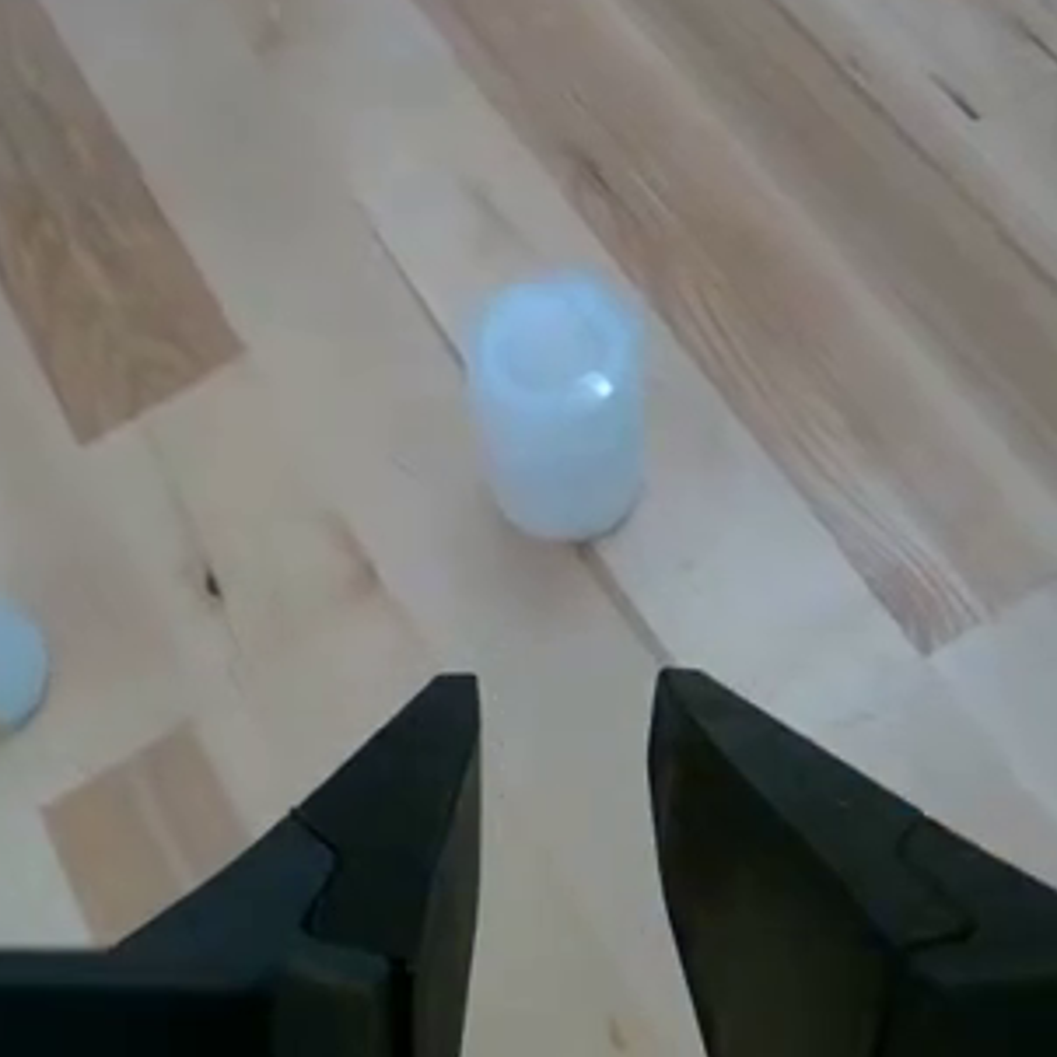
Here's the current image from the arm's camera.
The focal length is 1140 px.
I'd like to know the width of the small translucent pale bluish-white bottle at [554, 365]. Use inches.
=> That'd be about 1.2 inches.
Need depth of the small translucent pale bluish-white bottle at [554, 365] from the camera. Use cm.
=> I'd estimate 20.2 centimetres.
